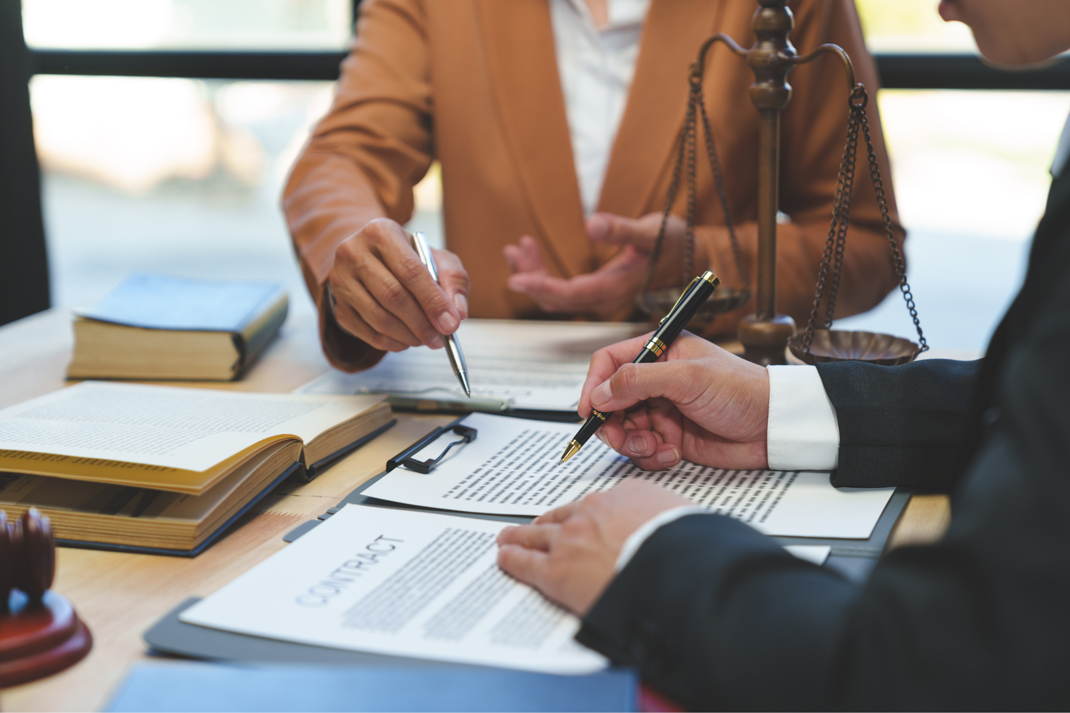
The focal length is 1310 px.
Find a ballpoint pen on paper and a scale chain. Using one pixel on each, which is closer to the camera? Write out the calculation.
Ballpoint pen on paper: pixel (654, 347), depth ~ 76.1 cm
Scale chain: pixel (843, 221), depth ~ 87.2 cm
Compare the depths: 76.1 < 87.2
Answer: ballpoint pen on paper
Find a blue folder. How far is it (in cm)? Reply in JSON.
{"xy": [366, 688], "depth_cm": 53.3}
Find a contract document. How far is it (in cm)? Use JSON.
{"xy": [545, 486], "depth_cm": 73.3}
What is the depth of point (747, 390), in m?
0.74
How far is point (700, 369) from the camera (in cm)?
73.4
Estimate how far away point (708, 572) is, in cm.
56.2
